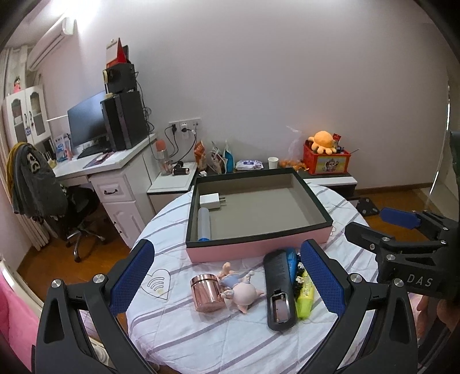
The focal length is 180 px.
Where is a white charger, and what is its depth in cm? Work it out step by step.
Location: (211, 200)
Edge pixels: (199, 203), (225, 199)
Apparent size = √((225 − 199)² + (203 − 199)²) = 26 px
True size ≈ 6.8 cm
Depth = focal length × true size / apparent size = 180 × 6.8 / 26 = 47.1 cm
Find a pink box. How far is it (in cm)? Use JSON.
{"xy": [270, 211], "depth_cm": 42.1}
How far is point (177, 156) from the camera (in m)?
1.35
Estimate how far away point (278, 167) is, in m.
1.28
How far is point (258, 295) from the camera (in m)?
0.24
